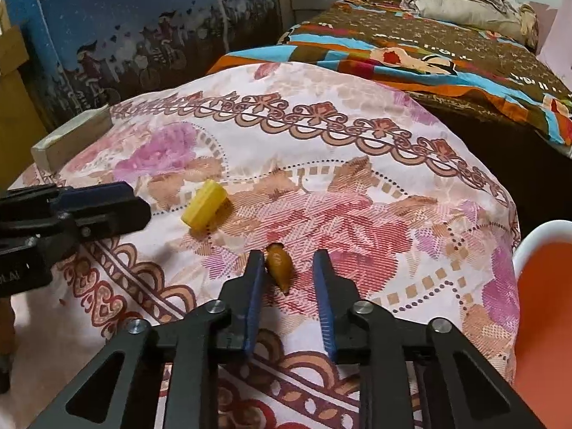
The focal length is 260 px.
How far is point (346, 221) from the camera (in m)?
0.136
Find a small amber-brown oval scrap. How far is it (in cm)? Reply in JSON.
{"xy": [279, 266], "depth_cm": 11.7}
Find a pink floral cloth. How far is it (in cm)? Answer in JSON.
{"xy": [372, 145], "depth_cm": 16.7}
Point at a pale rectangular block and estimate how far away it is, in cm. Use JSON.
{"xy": [71, 138], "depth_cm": 25.8}
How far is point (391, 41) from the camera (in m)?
0.770
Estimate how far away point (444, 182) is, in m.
0.140
